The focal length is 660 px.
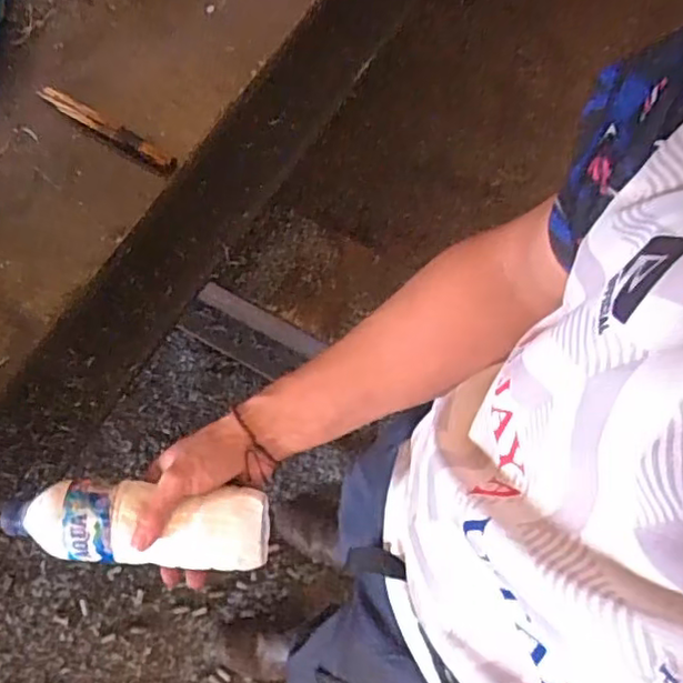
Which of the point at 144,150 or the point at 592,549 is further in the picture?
the point at 144,150

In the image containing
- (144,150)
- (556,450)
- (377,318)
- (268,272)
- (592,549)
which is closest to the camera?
(592,549)

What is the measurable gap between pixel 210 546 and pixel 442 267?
0.274 m

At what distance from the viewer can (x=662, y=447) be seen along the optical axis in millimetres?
275

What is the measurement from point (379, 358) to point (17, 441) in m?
0.712

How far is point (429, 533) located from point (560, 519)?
0.405 feet

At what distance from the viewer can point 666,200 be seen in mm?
300

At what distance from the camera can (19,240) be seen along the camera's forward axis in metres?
0.687

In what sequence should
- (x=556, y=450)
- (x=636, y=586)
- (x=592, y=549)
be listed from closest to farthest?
(x=636, y=586) → (x=592, y=549) → (x=556, y=450)

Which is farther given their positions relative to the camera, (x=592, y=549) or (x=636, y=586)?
(x=592, y=549)

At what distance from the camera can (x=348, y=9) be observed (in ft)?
3.127

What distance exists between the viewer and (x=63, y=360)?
1.000 m

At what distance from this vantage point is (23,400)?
37.71 inches

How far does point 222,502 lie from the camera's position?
1.683 feet

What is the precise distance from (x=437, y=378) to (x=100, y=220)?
0.430m

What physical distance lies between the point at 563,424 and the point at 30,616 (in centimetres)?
126.3

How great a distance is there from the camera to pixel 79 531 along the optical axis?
49.2cm

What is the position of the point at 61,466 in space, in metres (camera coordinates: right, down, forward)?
(-0.453, 0.201, 0.979)

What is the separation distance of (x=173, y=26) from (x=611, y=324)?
0.723 meters

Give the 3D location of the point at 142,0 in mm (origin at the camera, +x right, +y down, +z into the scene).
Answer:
(-256, -435, 789)

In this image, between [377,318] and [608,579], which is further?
[377,318]

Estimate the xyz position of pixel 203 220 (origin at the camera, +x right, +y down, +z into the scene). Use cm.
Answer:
(-25.3, -21.7, 113.6)

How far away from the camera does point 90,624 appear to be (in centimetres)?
125.1
